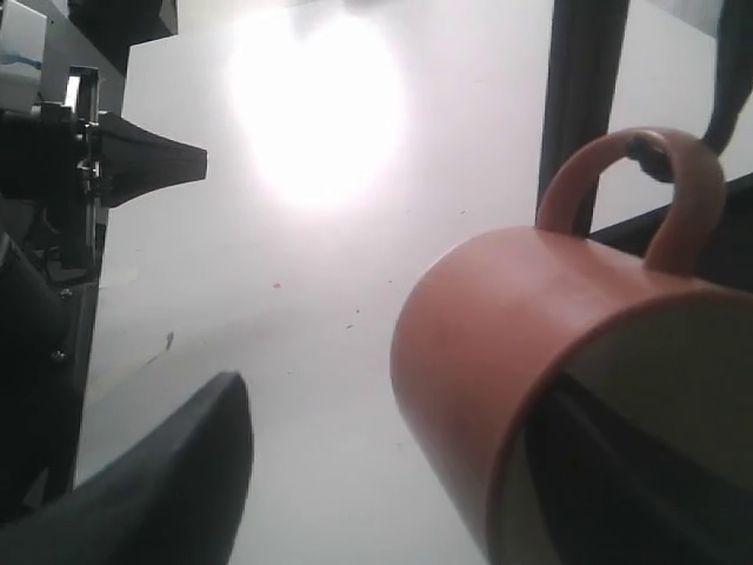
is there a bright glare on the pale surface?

Yes, there's a strong glare near the top.

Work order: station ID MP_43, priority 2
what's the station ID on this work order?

MP_43

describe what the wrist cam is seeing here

A pinkish mug with a curved handle fills the right side, its open end towards the camera. Behind it is a pale, glossy surface with a bright reflection and a few small specks. Dark mechanical parts, one with a pointed tip, run along the left, and blurry dark shapes sit at the bottom.

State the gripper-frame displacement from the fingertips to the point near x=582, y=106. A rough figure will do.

right 68 millimeters; up 52 millimeters; forward 89 millimeters

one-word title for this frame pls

Mug

